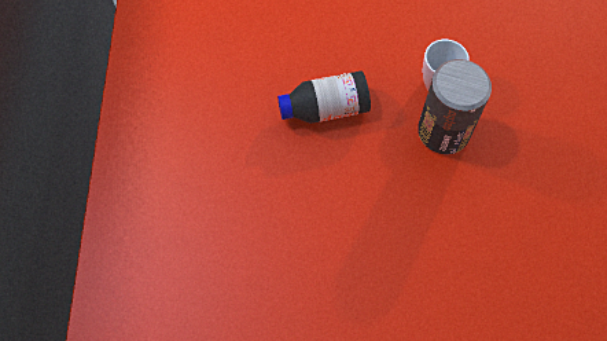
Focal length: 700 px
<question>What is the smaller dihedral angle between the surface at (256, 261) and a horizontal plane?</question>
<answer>0 deg</answer>
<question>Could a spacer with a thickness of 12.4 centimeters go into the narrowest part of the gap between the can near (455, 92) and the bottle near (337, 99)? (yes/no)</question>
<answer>no</answer>
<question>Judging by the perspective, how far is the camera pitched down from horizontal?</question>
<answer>67 deg</answer>
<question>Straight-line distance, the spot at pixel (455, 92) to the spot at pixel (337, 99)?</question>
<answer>15.0 centimeters</answer>
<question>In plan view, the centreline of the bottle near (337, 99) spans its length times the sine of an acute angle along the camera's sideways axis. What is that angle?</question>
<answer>78 deg</answer>
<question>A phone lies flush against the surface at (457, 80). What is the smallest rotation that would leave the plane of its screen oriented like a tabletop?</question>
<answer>0 deg</answer>
